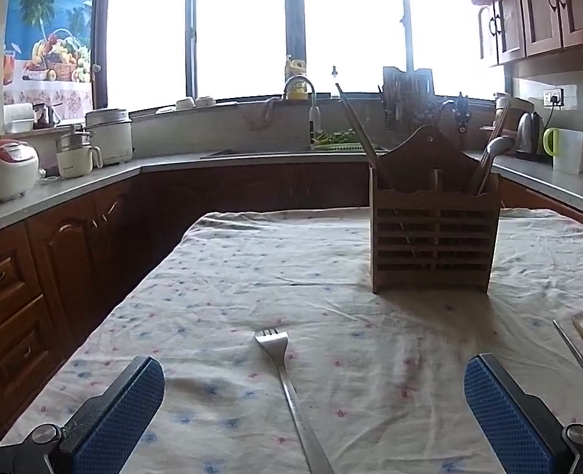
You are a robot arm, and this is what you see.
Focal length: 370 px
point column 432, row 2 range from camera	180 cm
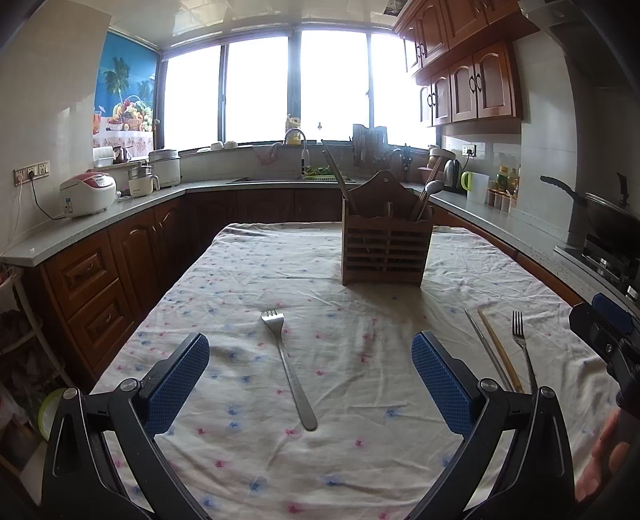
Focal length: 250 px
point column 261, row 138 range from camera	196 cm
